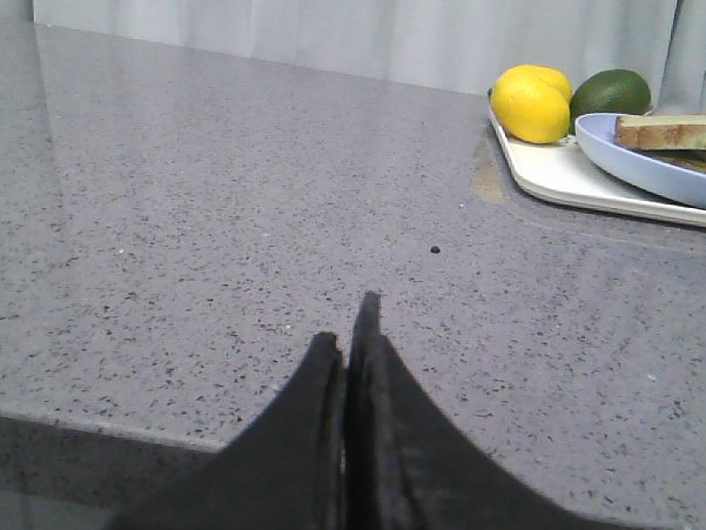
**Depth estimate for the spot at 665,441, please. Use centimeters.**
22 cm

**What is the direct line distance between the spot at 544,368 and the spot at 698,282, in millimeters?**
156 mm

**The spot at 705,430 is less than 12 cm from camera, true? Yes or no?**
No

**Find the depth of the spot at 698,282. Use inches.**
13 in

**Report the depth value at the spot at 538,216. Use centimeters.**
40 cm

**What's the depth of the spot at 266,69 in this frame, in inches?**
28 in

